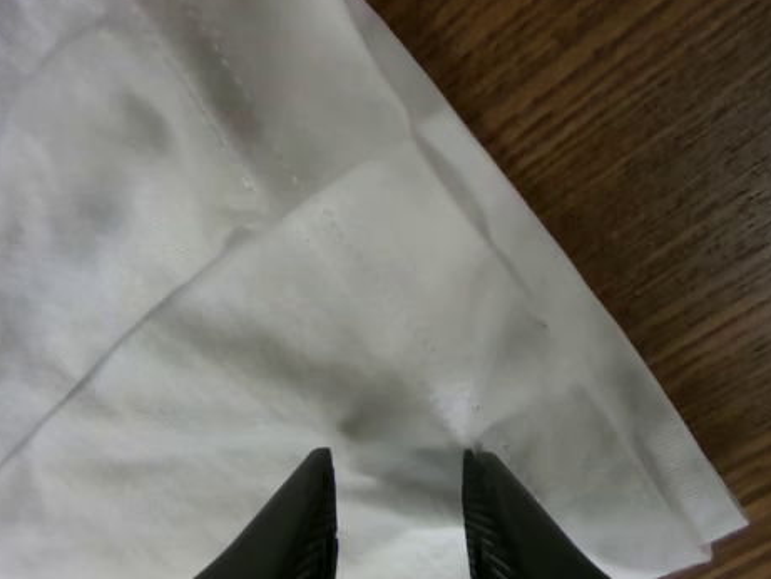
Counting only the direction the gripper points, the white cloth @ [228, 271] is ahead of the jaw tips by 17 mm.
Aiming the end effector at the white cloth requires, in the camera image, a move up.
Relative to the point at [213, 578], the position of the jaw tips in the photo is higher.
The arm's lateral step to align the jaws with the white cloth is 33 mm to the left.
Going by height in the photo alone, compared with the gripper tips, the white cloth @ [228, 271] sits higher.
